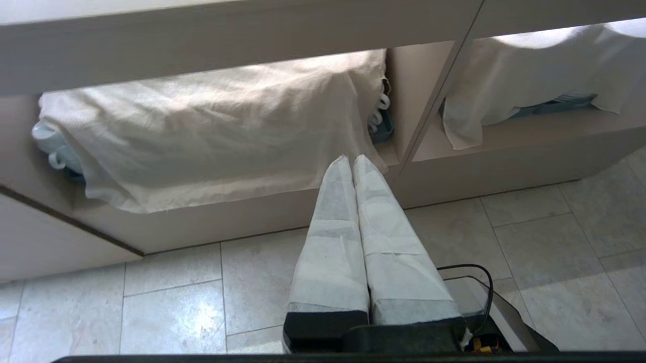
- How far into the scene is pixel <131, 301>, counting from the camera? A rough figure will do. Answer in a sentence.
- Looking through the camera, pixel <131, 301> is about 1.09 m away.
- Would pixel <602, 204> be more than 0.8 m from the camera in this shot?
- Yep.
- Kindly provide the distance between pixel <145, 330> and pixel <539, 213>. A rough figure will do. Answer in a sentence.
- The estimated distance from pixel <539, 213> to pixel <145, 330> is 1.45 m.
